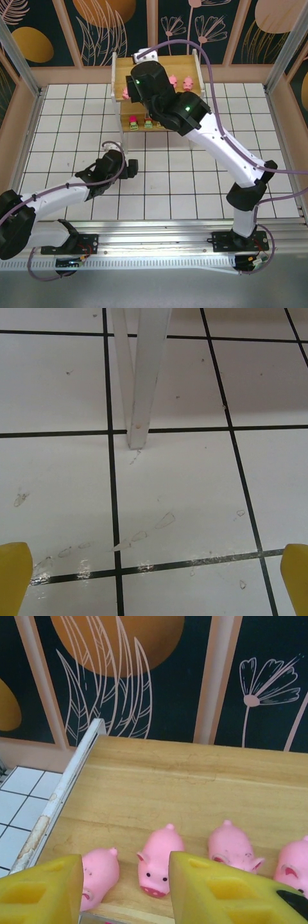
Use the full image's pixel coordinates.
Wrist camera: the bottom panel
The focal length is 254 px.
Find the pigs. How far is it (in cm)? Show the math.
Location: (161, 863)
Edges: (146, 892), (170, 824)
Apparent size = √((170 - 146)² + (892 - 824)²) = 72 px
Real size ≈ 5.1 cm
Depth = focal length × real size / apparent size = 254 × 5.1 / 72 = 18.0 cm
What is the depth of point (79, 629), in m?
0.45
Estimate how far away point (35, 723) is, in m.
0.64
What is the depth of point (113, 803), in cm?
24.3
